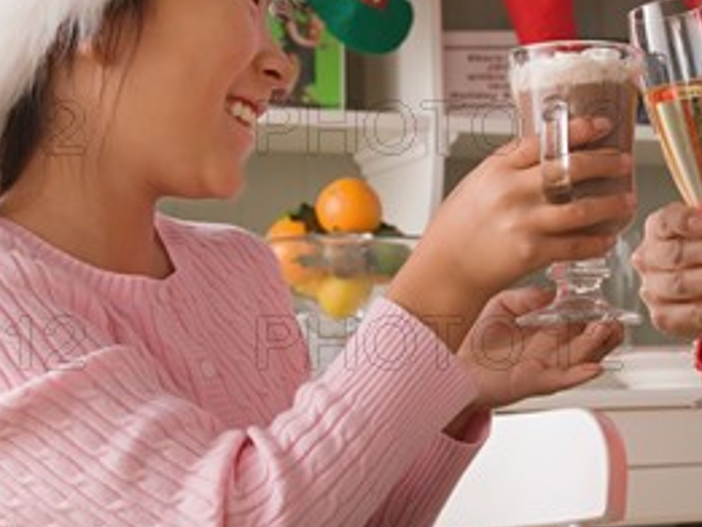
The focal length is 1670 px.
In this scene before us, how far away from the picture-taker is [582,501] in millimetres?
1172

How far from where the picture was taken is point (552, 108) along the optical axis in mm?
979

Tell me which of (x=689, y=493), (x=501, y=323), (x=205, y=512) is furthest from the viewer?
(x=689, y=493)

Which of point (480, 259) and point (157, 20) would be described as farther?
point (157, 20)

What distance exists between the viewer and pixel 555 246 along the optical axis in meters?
0.92

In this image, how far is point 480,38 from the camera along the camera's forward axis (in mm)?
2523

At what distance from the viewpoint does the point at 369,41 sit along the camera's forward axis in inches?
90.9

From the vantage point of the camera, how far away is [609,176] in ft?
3.15

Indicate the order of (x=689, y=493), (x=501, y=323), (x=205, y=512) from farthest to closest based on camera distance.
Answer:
(x=689, y=493), (x=501, y=323), (x=205, y=512)

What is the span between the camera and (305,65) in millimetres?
2440

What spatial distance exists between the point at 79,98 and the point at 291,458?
407mm

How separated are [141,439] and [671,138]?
1.47 ft

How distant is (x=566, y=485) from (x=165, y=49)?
0.42 meters

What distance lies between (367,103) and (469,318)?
1.67 meters

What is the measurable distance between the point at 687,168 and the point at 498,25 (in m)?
1.59

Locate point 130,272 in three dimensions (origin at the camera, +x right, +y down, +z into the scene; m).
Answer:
(-0.15, 0.01, 1.16)

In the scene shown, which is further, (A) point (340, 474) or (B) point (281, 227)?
(B) point (281, 227)

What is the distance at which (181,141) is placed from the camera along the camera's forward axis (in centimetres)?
114

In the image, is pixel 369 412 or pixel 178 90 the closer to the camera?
pixel 369 412

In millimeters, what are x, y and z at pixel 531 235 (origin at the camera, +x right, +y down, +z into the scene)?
(100, -16, 919)

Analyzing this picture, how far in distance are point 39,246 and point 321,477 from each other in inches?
12.2

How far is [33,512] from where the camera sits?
0.89m

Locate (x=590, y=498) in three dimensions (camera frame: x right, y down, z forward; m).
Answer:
(0.17, 0.16, 1.16)
